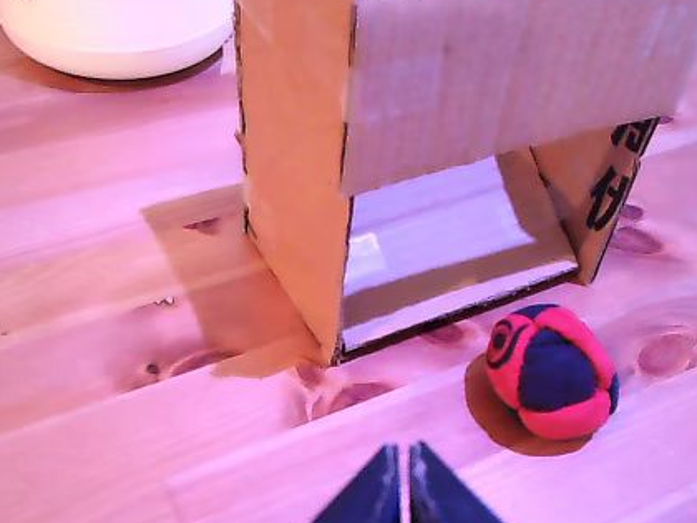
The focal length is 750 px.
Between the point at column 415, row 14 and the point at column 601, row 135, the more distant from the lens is the point at column 601, row 135.
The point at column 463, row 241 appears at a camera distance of 14 inches.
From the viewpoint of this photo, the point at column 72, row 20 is 18 inches away.
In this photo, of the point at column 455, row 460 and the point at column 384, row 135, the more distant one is the point at column 455, row 460.
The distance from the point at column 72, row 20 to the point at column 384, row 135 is 11 inches.
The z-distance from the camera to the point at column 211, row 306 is 14 inches.
